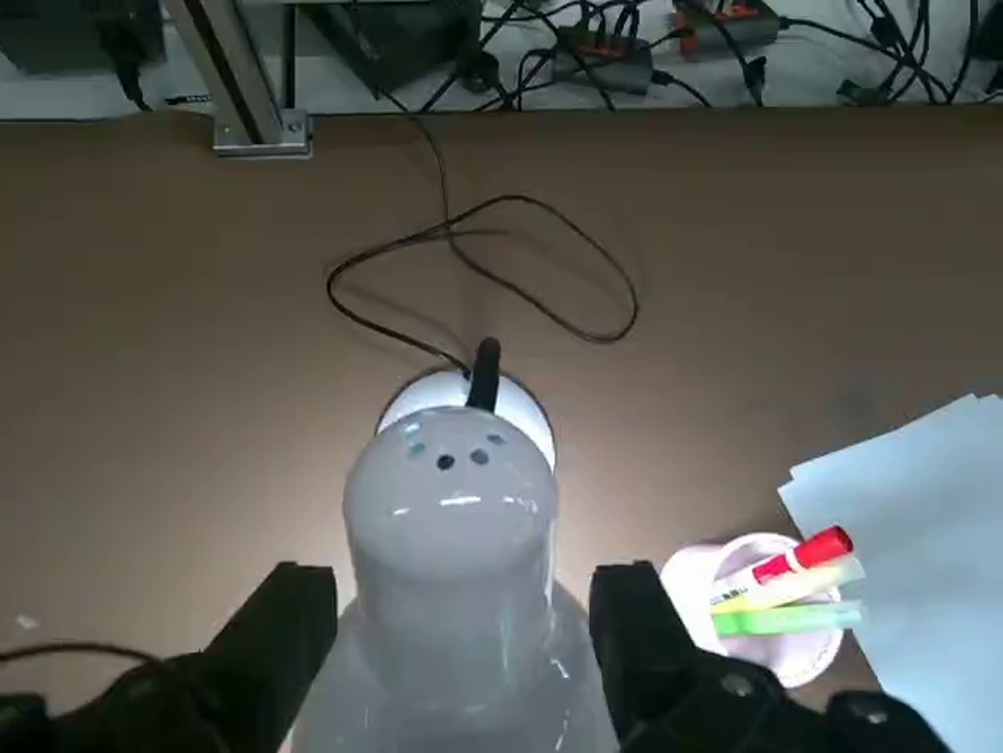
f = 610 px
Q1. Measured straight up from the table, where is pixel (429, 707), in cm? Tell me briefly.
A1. Its height is 30.6 cm.

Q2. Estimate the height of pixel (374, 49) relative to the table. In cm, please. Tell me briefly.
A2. It's 5.5 cm up.

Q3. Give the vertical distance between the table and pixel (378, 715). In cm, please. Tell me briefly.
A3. Its height is 30.0 cm.

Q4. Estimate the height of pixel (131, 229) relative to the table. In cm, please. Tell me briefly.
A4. Its height is 0.0 cm.

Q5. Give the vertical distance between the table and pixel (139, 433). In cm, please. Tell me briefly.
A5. It's 0.0 cm up.

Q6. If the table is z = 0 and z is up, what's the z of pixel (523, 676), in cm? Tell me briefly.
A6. It's 30.4 cm up.

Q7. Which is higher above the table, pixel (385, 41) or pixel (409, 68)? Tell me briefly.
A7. It's pixel (385, 41).

